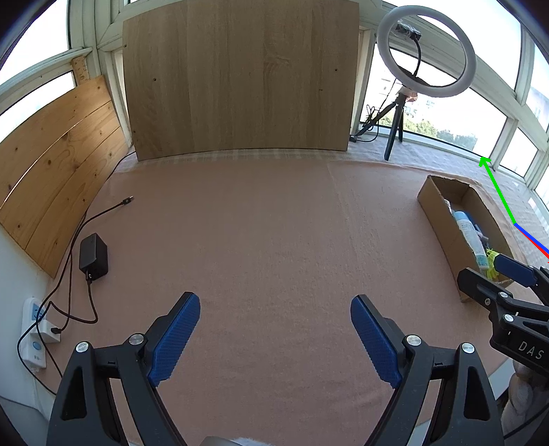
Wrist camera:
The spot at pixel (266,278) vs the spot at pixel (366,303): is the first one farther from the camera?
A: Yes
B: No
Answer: A
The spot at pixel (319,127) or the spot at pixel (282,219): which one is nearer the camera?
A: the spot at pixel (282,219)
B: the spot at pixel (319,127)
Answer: A
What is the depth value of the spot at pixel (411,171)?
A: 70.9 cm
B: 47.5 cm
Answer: B
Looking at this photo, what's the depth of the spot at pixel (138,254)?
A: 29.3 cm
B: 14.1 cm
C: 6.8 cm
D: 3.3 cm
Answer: A
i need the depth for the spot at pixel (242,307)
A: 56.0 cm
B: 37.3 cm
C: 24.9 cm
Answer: C
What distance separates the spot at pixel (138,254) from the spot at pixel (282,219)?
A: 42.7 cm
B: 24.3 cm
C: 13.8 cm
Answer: B
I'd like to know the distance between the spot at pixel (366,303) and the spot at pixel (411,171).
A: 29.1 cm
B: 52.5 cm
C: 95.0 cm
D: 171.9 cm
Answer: B
